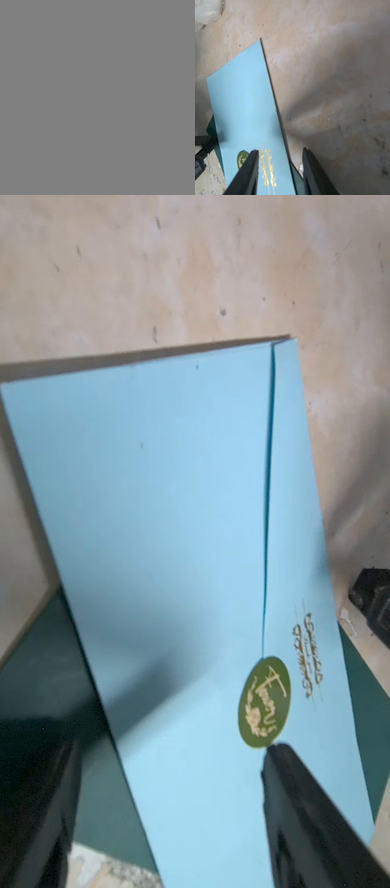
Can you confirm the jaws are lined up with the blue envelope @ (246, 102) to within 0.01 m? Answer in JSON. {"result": false}
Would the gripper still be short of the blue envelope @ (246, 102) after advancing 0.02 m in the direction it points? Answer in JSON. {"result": true}
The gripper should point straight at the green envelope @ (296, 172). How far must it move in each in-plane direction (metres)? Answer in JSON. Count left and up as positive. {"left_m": -0.016, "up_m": -0.018}
